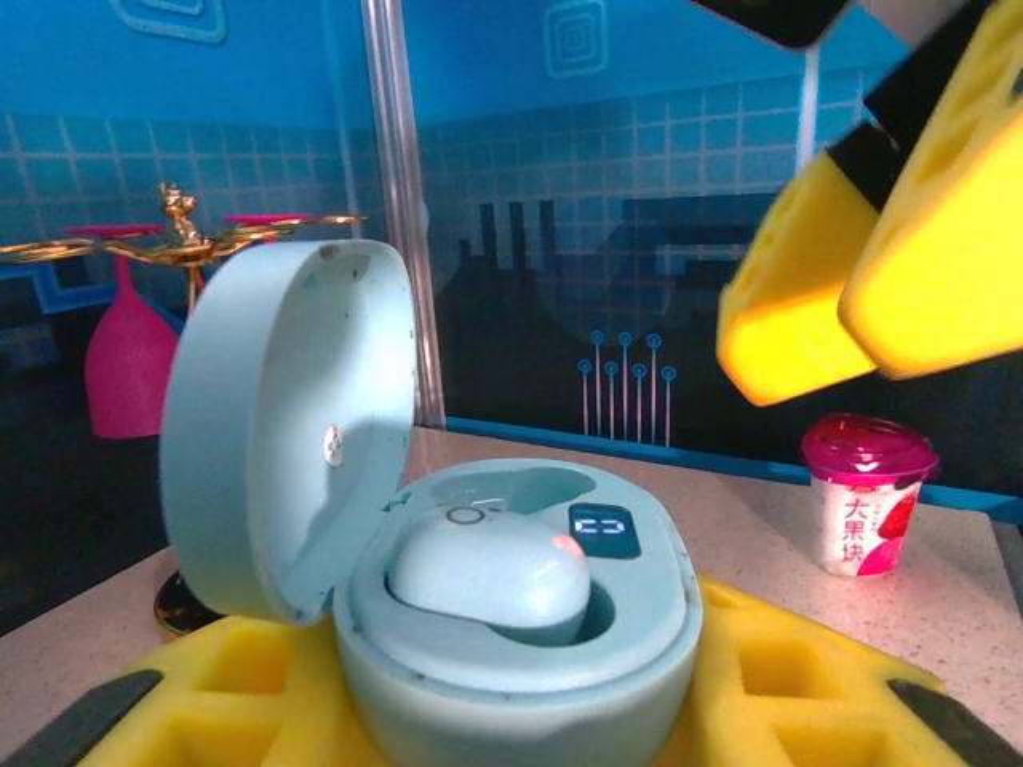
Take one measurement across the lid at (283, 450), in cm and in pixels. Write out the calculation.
Physical span ≈ 3.6 cm
Edges: (260, 618), (312, 243)
Span in pixels = √((312 - 260)² + (618 - 243)²) = 379 px
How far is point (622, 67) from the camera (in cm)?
67.8
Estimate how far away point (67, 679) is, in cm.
44.6
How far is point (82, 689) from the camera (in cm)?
43.1
